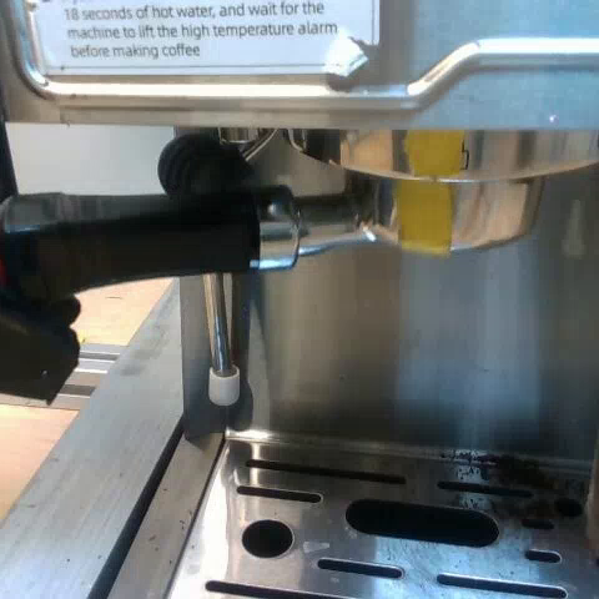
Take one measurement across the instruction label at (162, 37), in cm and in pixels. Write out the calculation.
Real span ≈ 6.8 cm
Edge pixels: (38, 37), (377, 37)
Span in pixels = 377 − 38 = 339 px
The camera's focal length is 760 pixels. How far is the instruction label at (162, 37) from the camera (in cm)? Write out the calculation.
Depth = focal length × real span / span in pixels = 760 × 6.8 / 339 = 15.2 cm
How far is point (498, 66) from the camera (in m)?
0.14
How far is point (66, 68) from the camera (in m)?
0.16
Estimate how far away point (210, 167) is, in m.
0.27
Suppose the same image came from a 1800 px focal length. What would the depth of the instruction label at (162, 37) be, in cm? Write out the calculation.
Depth = focal length × real span / span in pixels = 1800 × 6.8 / 339 = 36.1 cm
